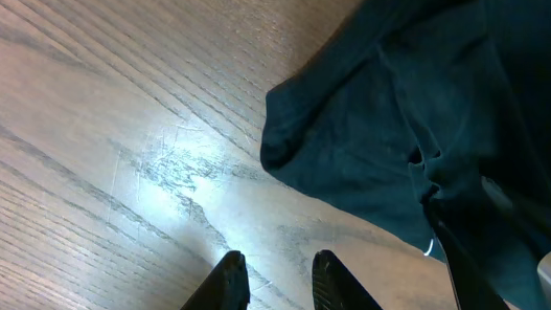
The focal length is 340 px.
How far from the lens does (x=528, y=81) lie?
202 mm

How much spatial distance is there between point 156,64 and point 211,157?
0.07m

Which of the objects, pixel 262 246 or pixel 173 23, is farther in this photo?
pixel 262 246

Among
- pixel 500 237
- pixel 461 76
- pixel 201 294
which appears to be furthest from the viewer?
pixel 500 237

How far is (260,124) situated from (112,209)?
11.4cm

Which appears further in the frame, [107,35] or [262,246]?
[262,246]

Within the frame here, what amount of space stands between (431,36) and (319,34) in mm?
64

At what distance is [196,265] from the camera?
236mm

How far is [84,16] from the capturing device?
195 millimetres

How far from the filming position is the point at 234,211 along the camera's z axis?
0.23 metres

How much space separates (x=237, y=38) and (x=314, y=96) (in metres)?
0.06

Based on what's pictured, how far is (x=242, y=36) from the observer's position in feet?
0.65

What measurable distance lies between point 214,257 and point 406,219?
0.13 m

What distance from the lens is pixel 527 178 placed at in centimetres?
21.2

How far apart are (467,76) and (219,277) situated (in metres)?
0.19

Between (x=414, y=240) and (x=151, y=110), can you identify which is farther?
(x=414, y=240)

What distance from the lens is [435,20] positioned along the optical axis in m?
0.19

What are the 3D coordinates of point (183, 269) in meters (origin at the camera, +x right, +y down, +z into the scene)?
(-0.064, 0.079, 0.237)

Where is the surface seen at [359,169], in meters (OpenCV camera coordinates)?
(0.051, 0.009, 0.207)

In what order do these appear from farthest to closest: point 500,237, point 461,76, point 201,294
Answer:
1. point 500,237
2. point 461,76
3. point 201,294

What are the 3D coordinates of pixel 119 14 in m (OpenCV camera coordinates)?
(-0.090, -0.082, 0.195)

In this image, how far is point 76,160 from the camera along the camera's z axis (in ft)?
0.71

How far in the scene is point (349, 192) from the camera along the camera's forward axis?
21.3cm
